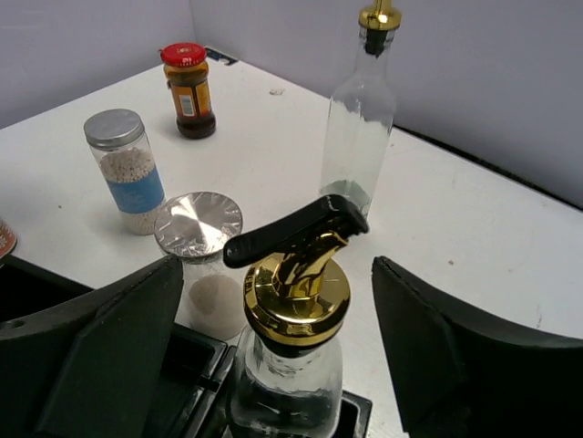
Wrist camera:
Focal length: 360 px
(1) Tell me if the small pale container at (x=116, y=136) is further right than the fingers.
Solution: no
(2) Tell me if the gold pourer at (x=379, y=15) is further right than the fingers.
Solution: yes
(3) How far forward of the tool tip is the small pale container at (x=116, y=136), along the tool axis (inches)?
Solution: 8.3
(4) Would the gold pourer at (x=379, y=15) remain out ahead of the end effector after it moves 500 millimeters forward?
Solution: no
